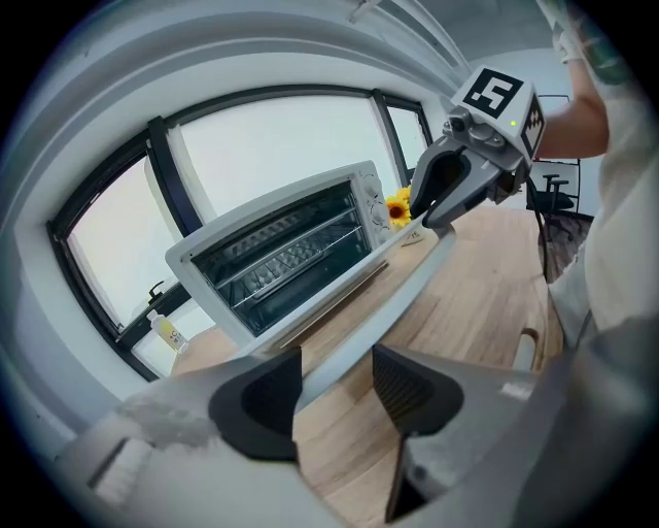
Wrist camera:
the spot at (x=371, y=158) distance to camera ... 1176 mm
distance camera to the spot at (x=452, y=219) ... 139 mm
excess range of the spot at (x=235, y=301) relative to the spot at (x=236, y=223) ... 46 mm
the spot at (x=331, y=374) z-depth ... 88 mm
distance from camera to the spot at (x=285, y=190) ... 227 mm
Euclidean distance the spot at (x=304, y=391) to the spot at (x=235, y=301) ... 224 mm
direct distance the spot at (x=236, y=223)–the spot at (x=285, y=190) ... 91 mm
the spot at (x=304, y=391) depth from viewpoint ... 81 mm
